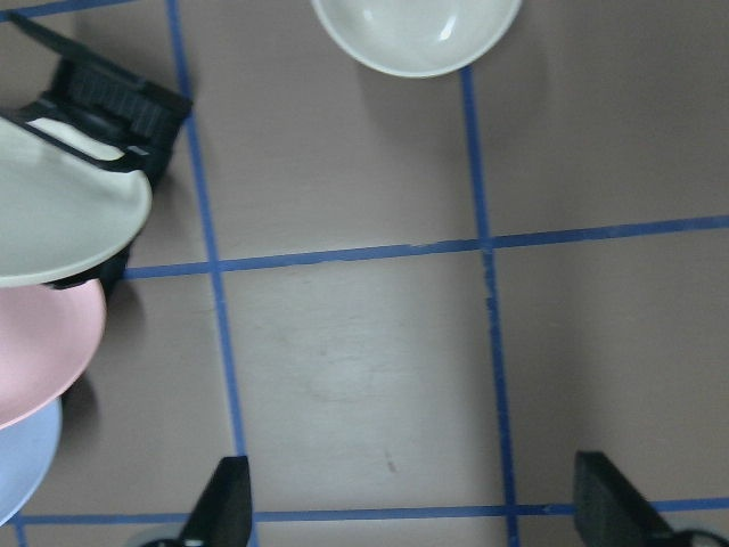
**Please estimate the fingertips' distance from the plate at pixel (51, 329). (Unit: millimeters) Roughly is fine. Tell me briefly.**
The plate at pixel (51, 329) lies roughly 391 mm from the fingertips.

